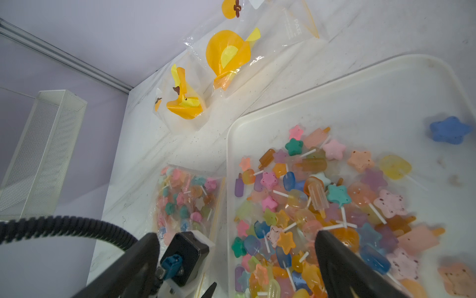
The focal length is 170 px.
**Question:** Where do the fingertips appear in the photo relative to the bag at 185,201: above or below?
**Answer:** below

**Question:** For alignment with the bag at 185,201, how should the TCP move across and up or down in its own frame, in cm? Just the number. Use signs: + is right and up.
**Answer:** [-9.7, -14.8]

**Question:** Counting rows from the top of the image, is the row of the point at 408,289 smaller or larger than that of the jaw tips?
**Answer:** larger

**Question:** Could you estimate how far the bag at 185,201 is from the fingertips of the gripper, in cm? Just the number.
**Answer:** 25.4

